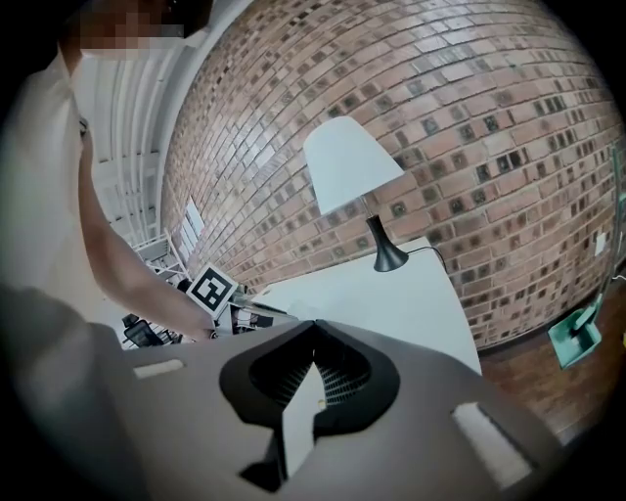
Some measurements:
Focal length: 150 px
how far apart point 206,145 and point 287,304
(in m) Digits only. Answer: 1.024
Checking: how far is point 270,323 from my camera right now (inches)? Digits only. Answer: 9.3
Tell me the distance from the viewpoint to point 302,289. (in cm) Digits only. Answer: 53.3
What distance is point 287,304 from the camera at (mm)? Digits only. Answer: 475
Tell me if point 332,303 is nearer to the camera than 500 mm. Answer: yes
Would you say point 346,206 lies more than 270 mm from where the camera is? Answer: yes
